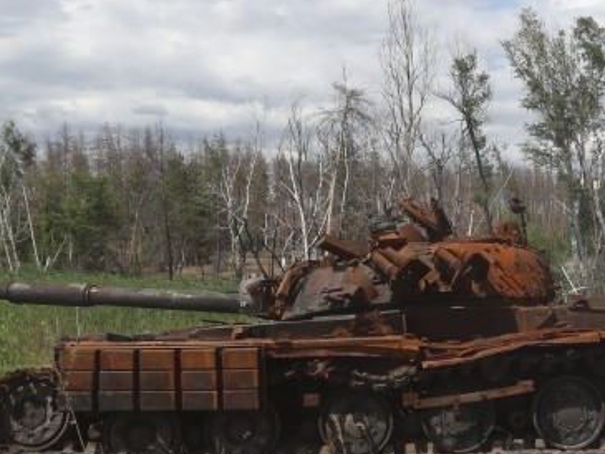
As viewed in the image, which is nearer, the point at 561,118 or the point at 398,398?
the point at 398,398

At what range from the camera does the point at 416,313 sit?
30.0 ft

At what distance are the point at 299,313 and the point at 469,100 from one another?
701 inches

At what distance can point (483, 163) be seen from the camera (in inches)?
1113

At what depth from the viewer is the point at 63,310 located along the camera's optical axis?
1985 centimetres

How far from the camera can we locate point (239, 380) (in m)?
8.66

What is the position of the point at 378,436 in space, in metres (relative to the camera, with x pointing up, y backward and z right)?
(-1.94, -8.84, 0.71)

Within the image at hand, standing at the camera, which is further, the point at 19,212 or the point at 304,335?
the point at 19,212

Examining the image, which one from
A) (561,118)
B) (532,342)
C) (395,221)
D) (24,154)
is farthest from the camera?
(24,154)

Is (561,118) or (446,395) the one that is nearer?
(446,395)

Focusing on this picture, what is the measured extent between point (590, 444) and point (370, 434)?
1985 millimetres

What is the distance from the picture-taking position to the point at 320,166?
32.7 meters

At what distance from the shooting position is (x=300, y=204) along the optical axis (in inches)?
1009

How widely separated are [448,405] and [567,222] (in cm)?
2660

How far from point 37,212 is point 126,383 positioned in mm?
45690

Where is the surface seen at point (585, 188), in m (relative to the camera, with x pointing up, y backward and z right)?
(1.10, -27.18, 8.04)

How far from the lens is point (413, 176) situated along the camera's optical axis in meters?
29.5

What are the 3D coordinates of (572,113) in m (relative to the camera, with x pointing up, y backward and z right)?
(3.14, -26.59, 7.49)

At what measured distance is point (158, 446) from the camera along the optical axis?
9.12 meters

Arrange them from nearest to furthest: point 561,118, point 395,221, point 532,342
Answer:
point 532,342
point 395,221
point 561,118

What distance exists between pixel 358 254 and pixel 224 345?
1.85 m

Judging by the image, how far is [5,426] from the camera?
9310 mm

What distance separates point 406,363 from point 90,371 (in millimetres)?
2908
